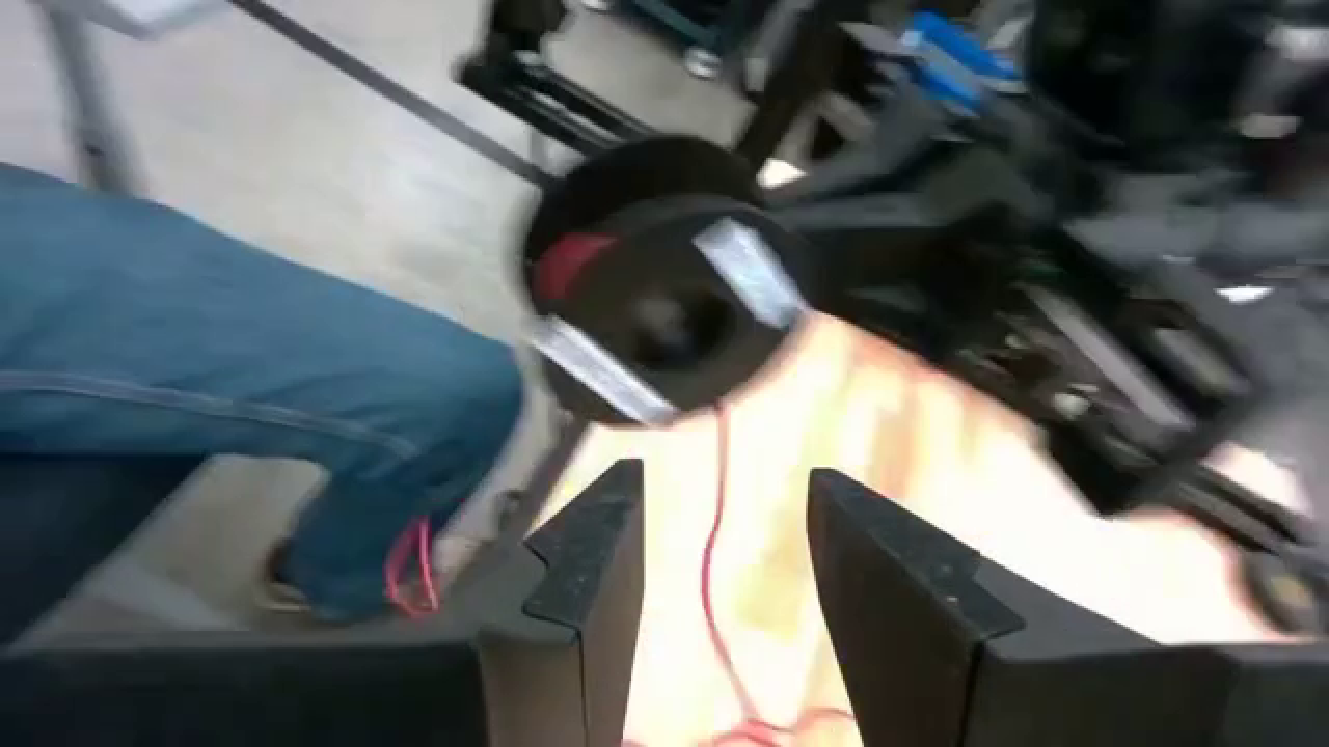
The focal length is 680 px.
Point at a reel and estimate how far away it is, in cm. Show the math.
Position in the image: (667, 277)
Endpoints: (596, 155), (718, 399)
Span in the image = √((718 - 596)² + (399 - 155)²) = 273 px
True span ≈ 6.5 cm
Depth = focal length · true span / span in the image = 680 · 6.5 / 273 = 16.2 cm
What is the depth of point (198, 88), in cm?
149.4
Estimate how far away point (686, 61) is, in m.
2.38
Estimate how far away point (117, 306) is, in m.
0.50
